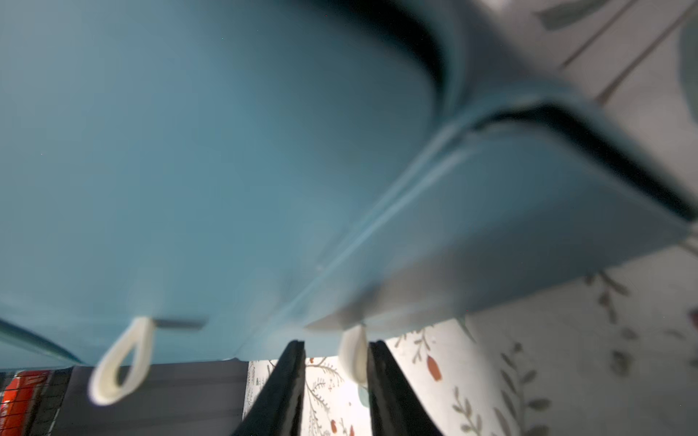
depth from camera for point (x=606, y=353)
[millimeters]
About 63 millimeters.
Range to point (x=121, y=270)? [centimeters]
I'd estimate 5.1 centimeters.
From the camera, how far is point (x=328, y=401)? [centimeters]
Somewhere near 19.1 centimeters.
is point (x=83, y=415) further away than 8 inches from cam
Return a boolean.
True
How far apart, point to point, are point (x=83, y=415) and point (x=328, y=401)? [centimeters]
52.3 centimeters
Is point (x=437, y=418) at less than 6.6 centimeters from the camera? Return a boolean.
False
